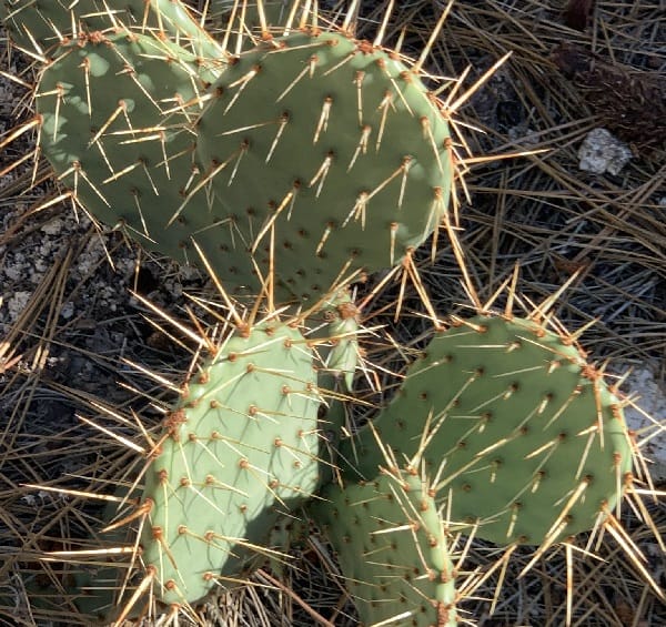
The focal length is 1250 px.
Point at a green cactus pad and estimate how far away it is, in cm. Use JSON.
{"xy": [510, 430], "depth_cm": 57.3}
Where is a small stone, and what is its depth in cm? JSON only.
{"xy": [603, 153], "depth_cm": 79.6}
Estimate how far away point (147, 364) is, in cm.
75.0
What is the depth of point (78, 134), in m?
0.610
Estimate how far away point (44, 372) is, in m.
0.742
